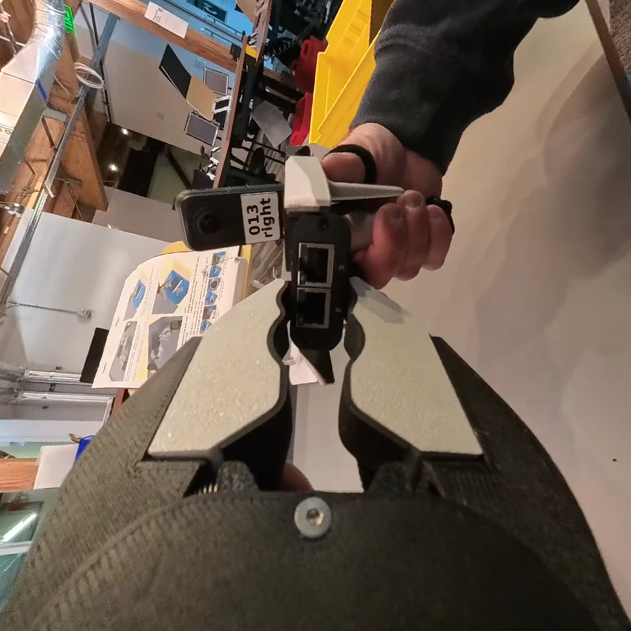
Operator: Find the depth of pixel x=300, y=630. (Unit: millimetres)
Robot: roughly 40 millimeters
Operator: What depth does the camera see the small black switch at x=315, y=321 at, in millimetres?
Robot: roughly 114 millimeters
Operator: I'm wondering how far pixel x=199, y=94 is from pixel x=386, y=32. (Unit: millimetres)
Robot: roughly 2939 millimeters
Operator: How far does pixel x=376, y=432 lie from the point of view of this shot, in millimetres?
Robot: roughly 67 millimeters
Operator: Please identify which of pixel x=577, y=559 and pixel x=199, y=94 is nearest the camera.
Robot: pixel x=577, y=559
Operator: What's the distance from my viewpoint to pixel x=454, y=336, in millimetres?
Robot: roughly 312 millimeters
